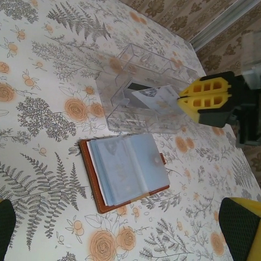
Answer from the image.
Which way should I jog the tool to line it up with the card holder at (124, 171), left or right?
right

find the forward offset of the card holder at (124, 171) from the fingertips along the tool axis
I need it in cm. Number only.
18.9

